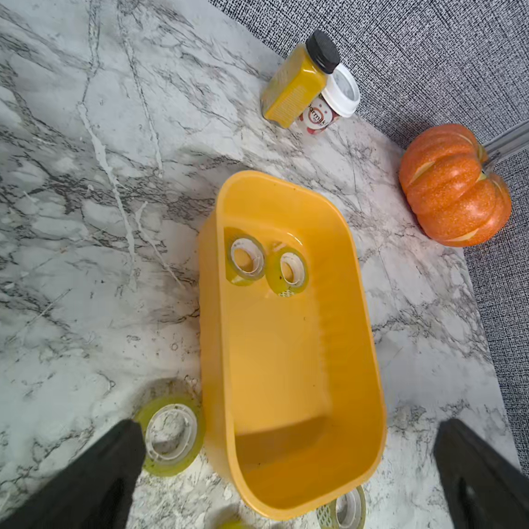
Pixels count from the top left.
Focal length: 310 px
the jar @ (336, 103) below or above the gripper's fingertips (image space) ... above
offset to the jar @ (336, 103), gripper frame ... 6.7 centimetres to the right, 7.6 centimetres up and 36.5 centimetres forward
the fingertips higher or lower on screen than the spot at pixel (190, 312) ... lower
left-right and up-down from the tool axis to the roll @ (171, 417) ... 8.1 centimetres to the left and 10.7 centimetres down
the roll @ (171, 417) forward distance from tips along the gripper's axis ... 8.7 centimetres
